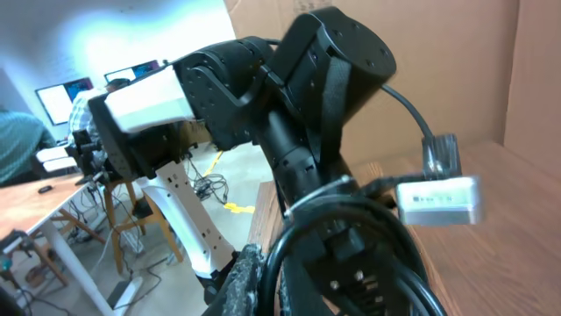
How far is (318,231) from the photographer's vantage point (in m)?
0.176

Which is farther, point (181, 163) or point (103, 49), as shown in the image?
point (103, 49)

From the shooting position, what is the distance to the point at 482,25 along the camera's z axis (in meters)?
0.809

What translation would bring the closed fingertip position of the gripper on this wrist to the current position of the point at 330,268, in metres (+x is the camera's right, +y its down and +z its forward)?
(0.035, 0.040, 0.095)

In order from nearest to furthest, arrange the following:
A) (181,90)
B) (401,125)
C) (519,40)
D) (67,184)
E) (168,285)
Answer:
(181,90) → (519,40) → (401,125) → (67,184) → (168,285)

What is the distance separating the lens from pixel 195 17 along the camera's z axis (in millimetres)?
3373

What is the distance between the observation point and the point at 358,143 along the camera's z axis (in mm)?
994

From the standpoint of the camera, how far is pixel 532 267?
521 millimetres

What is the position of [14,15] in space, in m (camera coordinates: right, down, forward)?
(-3.071, -1.643, 3.299)

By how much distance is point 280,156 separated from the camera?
22.2 centimetres

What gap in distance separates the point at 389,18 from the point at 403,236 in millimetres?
814

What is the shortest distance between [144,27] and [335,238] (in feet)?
13.011

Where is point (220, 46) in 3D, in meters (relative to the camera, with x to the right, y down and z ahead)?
(-0.047, -0.090, 0.232)

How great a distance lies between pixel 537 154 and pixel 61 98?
10.742 feet

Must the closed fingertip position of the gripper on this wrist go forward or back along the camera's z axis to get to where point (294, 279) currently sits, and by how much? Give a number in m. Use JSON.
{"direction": "back", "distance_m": 0.024}

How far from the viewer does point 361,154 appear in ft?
3.320

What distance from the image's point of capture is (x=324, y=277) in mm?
197

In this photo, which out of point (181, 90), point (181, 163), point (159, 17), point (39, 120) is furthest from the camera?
point (159, 17)

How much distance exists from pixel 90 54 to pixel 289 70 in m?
4.223

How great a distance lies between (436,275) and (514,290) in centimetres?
11.7

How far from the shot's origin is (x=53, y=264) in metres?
2.188

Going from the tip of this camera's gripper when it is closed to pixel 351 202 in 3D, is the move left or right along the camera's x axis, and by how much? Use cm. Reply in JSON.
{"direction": "right", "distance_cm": 4.9}

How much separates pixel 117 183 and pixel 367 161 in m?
1.550

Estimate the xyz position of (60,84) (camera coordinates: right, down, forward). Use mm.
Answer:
(-1956, -647, 2537)

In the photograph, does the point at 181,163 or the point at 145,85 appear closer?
the point at 145,85

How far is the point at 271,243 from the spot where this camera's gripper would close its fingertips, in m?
0.688

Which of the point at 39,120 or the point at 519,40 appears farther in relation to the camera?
the point at 39,120
